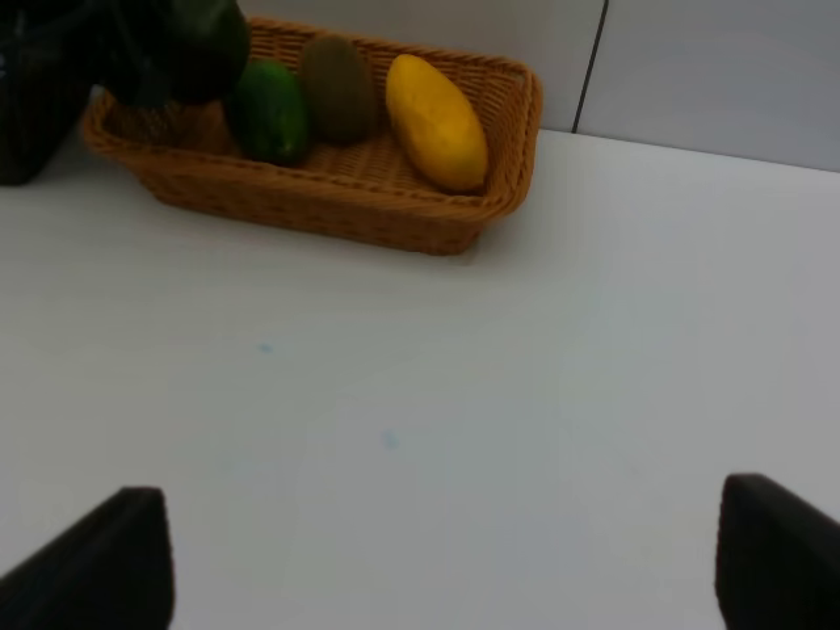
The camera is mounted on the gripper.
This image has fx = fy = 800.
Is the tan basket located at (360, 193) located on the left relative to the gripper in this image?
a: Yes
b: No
a
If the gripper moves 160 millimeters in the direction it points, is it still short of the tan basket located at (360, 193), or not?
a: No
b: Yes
b
